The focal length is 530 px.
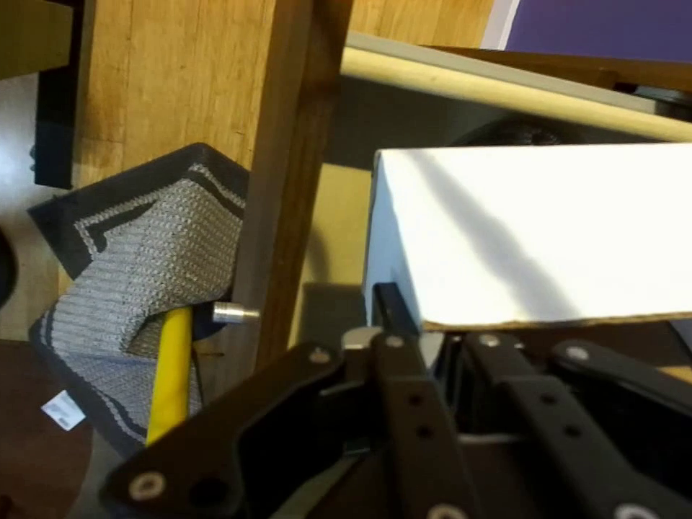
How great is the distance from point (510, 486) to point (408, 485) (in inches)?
0.86

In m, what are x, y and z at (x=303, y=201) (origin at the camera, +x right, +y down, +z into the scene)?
(-0.019, -0.025, 0.226)

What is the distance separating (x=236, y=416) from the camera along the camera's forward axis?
0.099m

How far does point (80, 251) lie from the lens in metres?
1.314

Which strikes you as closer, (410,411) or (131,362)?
(410,411)

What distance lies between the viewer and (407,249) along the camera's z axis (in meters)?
0.156

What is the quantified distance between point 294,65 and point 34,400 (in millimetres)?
1566

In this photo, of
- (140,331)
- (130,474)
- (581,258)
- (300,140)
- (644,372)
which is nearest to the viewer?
(130,474)

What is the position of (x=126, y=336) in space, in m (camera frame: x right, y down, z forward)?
(-0.488, 0.172, 1.148)

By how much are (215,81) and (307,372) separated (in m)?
1.297

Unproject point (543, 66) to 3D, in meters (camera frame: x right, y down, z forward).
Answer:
(0.155, -0.152, 0.427)

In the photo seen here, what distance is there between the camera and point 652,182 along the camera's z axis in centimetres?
18.0

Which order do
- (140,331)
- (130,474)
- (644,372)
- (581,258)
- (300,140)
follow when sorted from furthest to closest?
(140,331)
(300,140)
(581,258)
(644,372)
(130,474)

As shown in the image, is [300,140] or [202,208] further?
[202,208]

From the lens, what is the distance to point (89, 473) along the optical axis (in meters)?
1.578

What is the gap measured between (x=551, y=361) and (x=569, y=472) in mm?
48

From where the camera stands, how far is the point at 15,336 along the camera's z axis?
1.400m

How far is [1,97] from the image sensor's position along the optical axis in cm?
119.6

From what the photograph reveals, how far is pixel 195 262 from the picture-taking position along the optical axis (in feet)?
3.933

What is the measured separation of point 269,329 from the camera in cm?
25.0

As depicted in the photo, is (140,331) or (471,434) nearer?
(471,434)

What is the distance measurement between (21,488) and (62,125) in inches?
43.54

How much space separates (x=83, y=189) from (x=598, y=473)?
1371mm
